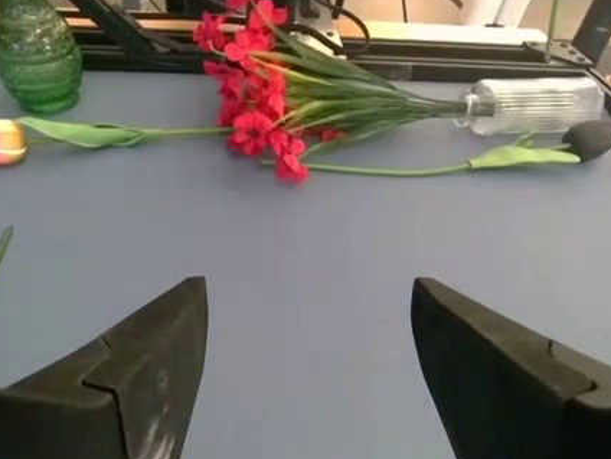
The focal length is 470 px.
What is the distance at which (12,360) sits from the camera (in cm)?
24.5

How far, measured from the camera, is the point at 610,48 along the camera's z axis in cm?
274.2

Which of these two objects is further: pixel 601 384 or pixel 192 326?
pixel 192 326

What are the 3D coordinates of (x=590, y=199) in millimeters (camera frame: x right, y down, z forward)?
(241, -25, 413)

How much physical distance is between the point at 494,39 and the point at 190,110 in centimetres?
41.1

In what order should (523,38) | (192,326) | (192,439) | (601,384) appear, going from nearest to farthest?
(601,384) → (192,326) → (192,439) → (523,38)

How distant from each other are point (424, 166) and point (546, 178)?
0.360 feet

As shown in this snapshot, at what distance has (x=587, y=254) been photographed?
0.363m

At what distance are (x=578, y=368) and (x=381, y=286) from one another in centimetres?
24.9

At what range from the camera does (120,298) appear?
283 mm

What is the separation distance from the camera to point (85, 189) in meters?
0.348

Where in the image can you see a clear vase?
[535,103]

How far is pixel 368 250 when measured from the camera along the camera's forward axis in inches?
13.34

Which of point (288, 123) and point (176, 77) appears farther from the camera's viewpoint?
point (176, 77)

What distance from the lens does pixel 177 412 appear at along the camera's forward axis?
0.266 feet

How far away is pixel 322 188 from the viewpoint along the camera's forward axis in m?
0.383

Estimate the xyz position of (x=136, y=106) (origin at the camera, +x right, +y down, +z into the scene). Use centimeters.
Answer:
(-16.5, -12.0, 43.8)

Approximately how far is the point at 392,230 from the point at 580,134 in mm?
221
